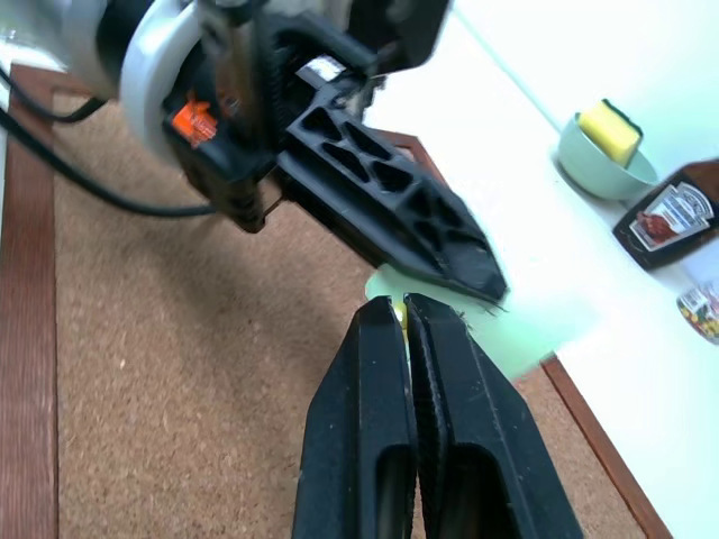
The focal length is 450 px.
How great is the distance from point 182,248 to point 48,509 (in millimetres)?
119

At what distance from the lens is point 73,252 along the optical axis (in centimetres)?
19.1

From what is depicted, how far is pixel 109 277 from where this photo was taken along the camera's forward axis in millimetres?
191

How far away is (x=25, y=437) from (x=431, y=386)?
14.6cm

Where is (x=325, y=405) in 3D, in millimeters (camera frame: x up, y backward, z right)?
(-20, -66, -4)

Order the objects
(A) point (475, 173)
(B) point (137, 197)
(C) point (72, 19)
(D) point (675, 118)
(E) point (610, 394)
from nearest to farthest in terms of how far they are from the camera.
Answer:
(C) point (72, 19)
(B) point (137, 197)
(E) point (610, 394)
(A) point (475, 173)
(D) point (675, 118)

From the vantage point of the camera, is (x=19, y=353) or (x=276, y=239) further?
(x=276, y=239)

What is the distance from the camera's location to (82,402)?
157 mm

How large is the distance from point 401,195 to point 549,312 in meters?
0.053

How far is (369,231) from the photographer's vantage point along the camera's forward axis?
0.122m

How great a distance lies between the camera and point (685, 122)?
541mm

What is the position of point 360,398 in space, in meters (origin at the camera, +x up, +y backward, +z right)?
(-0.019, -0.064, 0.001)

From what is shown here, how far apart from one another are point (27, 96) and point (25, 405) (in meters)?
0.176

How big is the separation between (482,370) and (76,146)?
9.56 inches

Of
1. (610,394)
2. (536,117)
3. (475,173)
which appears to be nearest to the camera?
(610,394)

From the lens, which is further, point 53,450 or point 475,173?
point 475,173

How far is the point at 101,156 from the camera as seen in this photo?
23.1cm

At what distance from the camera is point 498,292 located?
0.396 feet

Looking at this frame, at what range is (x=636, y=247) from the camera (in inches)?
19.53

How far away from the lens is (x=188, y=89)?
119 millimetres

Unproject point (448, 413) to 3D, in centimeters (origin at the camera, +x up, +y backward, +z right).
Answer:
(-2.0, -6.3, 1.4)

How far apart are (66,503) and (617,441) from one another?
304 mm

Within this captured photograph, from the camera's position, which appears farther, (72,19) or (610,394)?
(610,394)
